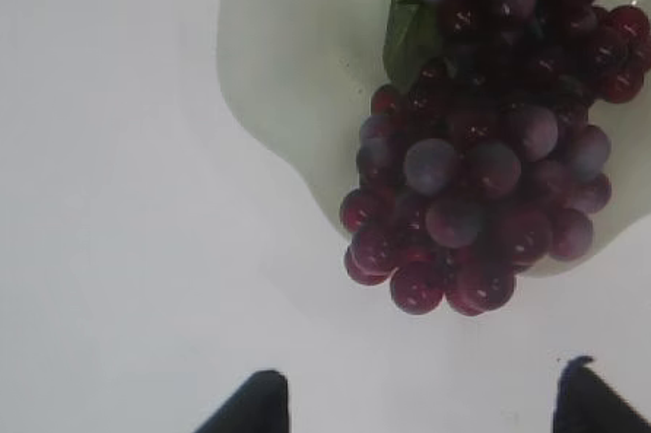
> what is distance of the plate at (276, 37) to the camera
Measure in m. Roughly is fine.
~0.29 metres.
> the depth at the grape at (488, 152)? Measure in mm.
~225 millimetres.
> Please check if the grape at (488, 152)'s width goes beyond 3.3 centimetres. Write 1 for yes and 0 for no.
0
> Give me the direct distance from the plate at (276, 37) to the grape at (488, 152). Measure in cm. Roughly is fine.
~11 centimetres.
